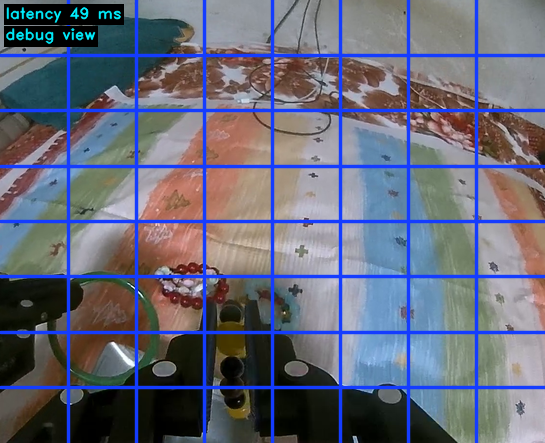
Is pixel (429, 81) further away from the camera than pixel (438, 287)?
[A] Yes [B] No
[A]
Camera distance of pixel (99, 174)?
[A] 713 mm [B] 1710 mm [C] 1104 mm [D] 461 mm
[D]
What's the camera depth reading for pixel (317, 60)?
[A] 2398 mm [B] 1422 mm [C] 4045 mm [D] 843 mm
[D]
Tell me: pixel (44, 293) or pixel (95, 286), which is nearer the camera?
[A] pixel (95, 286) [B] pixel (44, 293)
[B]
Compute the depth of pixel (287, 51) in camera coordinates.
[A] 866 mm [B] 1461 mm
[A]
